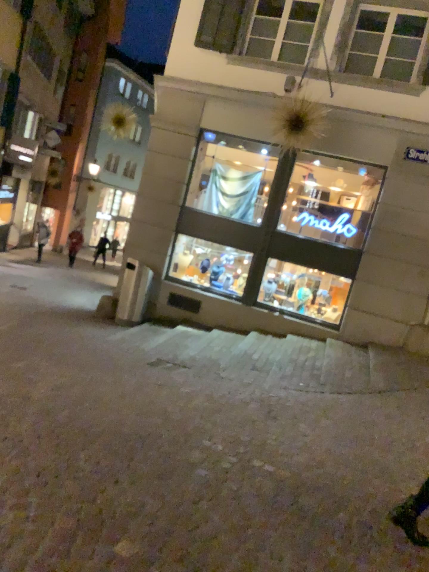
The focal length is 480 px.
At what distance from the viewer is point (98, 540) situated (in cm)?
214

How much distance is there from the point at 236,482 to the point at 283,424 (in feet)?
4.41

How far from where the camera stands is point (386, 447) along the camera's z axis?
3980 millimetres

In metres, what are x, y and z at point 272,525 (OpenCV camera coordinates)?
(0.31, 1.28, 2.50)

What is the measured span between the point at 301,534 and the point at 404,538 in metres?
0.57

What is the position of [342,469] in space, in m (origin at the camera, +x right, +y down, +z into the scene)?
(0.91, 1.34, 3.39)

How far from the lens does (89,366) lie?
500 cm

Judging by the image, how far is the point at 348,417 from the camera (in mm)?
4621

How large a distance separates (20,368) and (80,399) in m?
0.87

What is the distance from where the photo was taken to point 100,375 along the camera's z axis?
15.7 ft

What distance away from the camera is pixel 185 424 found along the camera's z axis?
3807mm

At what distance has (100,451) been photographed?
120 inches

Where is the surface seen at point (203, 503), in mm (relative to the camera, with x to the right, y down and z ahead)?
(-57, 1212, 2607)

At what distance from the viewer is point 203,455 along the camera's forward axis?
10.7 feet

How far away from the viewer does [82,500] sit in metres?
2.43
